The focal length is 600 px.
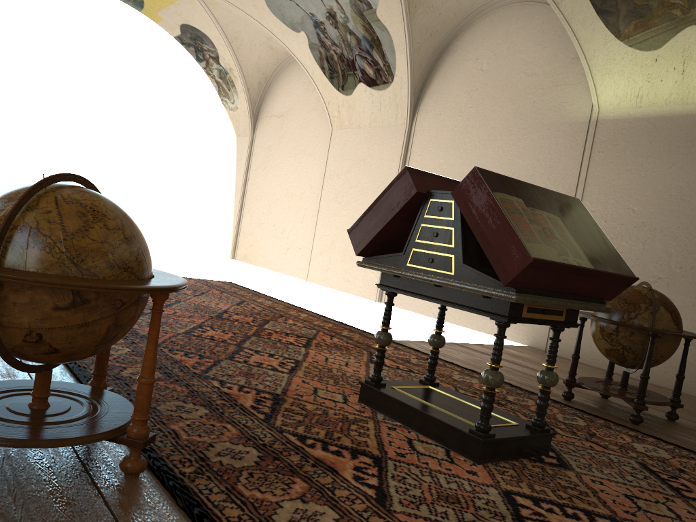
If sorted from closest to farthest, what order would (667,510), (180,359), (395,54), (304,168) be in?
(667,510) → (180,359) → (395,54) → (304,168)

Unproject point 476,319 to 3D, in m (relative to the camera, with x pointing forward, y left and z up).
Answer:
(11.86, -2.52, -0.92)

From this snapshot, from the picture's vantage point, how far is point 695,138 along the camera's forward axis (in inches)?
348

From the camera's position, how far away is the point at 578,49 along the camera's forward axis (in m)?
10.1

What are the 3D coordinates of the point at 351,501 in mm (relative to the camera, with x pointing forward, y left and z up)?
(3098, -19, -1177)

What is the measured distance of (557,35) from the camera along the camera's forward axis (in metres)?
11.0

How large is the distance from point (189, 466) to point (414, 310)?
1031 centimetres

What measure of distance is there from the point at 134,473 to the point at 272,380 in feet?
7.48

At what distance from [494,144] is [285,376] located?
8.12 metres

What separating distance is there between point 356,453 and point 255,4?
14.2 metres

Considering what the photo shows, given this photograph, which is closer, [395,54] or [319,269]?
[395,54]

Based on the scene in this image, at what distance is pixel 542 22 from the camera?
1131cm

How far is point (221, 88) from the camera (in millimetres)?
20417

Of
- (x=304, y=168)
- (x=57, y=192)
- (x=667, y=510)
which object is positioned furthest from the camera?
(x=304, y=168)

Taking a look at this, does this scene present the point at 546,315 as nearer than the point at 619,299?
Yes

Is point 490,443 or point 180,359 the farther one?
point 180,359

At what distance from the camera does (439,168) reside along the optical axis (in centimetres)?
1309

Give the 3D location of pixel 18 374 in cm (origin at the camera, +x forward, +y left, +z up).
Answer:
(431, 236, -72)

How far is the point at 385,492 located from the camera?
329 centimetres

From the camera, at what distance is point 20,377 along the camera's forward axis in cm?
424

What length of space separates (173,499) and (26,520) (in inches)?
24.6

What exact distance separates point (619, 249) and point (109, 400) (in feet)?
27.8

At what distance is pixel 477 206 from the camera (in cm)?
395
